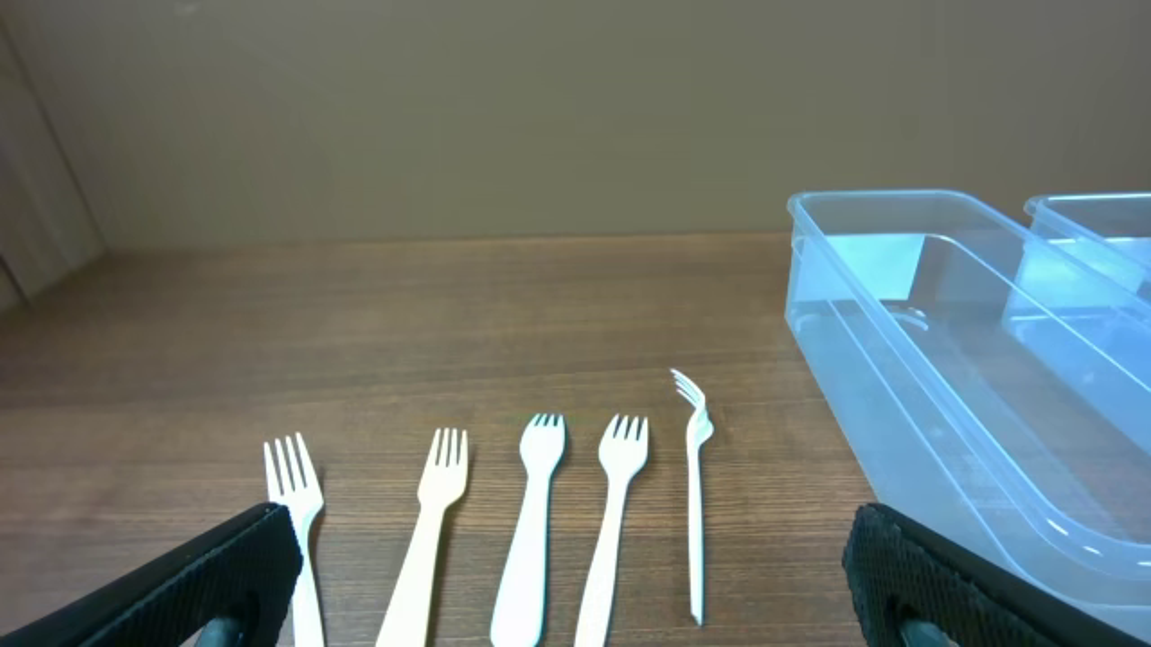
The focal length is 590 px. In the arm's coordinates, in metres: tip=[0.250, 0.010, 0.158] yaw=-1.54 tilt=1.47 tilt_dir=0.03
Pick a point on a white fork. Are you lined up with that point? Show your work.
White fork: at (294, 491)
Going straight down, the gripper lands: below the image
Gap right in the image ≈ -0.165 m
Gap up in the image ≈ 0.166 m
Image right, in the arm's axes = (cos(yaw), sin(yaw)) = (cos(-1.54), sin(-1.54)) = (0.031, -1.000)
Image up, in the arm's axes = (-sin(yaw), cos(yaw)) = (1.000, 0.031)
Move = gap right × image right + gap up × image up = -0.165 × (0.031, -1.000) + 0.166 × (1.000, 0.031) = (0.161, 0.170) m
Goal = tip + move = (0.250, 0.010) + (0.161, 0.170) = (0.411, 0.180) m
Length of the move = √(0.161² + 0.170²) = 0.234 m
Lined up (within 0.02 m)? 0.234 ≥ 0.02, so no
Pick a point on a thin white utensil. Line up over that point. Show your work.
Thin white utensil: at (517, 619)
Going straight down, the gripper lands: below the image
Gap right in the image ≈ -0.030 m
Gap up in the image ≈ 0.087 m
Image right, in the arm's axes = (cos(yaw), sin(yaw)) = (cos(-1.54), sin(-1.54)) = (0.031, -1.000)
Image up, in the arm's axes = (-sin(yaw), cos(yaw)) = (1.000, 0.031)
Move = gap right × image right + gap up × image up = -0.030 × (0.031, -1.000) + 0.087 × (1.000, 0.031) = (0.086, 0.033) m
Goal = tip + move = (0.250, 0.010) + (0.086, 0.033) = (0.336, 0.043) m
Length of the move = √(0.086² + 0.033²) = 0.092 m
Already lined up (within 0.02 m)? 0.092 ≥ 0.02, so no
